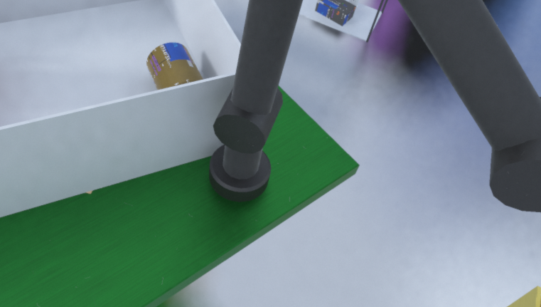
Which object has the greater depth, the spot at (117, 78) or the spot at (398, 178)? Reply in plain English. Looks like the spot at (398, 178).
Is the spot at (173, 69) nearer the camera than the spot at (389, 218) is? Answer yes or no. yes
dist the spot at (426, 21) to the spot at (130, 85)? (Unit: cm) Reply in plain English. Somewhere around 57.9 centimeters.
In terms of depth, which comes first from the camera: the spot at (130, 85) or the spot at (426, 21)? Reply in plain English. The nearer one is the spot at (426, 21).
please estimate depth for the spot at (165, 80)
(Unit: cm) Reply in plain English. It's roughly 78.9 centimeters from the lens.
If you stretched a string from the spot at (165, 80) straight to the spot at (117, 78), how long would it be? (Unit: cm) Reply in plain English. Best guess: 12.3 centimeters.
